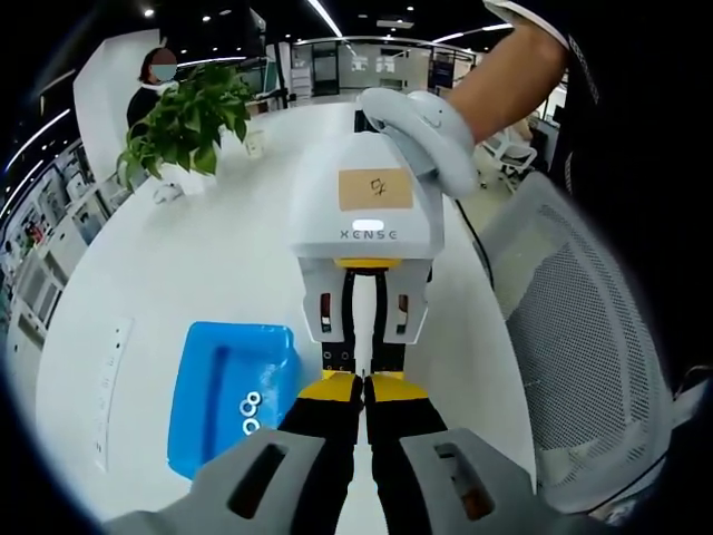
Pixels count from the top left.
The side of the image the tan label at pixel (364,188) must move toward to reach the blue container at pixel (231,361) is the left.
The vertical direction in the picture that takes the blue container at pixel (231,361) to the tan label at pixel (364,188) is up.
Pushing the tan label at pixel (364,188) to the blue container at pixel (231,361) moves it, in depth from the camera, farther
